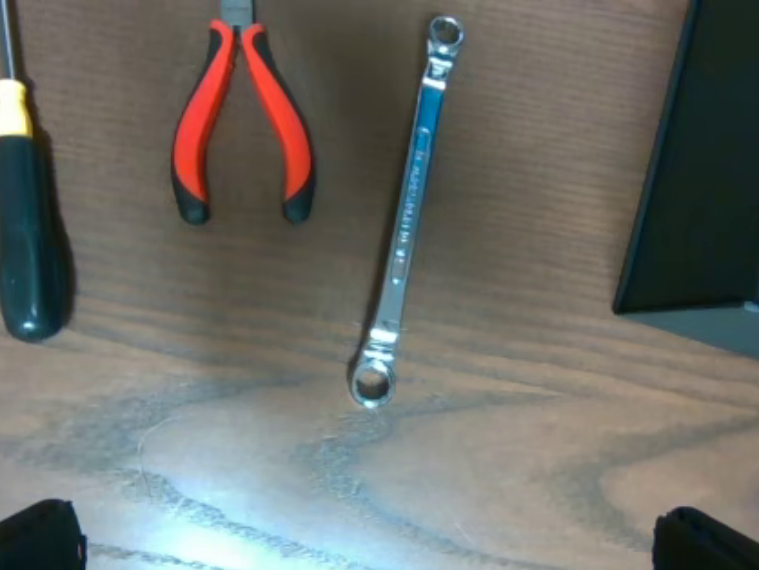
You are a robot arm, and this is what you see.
If you read the image row by row starting at the top edge, which of the wrench at x=373, y=373 or the screwdriver at x=33, y=287 comes up first? The screwdriver.
Spin the picture a full turn in its own plane. Which side of the screwdriver at x=33, y=287 is the wrench at x=373, y=373 on then, left or right? Right.
From the camera's view, which side of the gripper, right or left, is the same side the screwdriver at x=33, y=287 is on? Left.
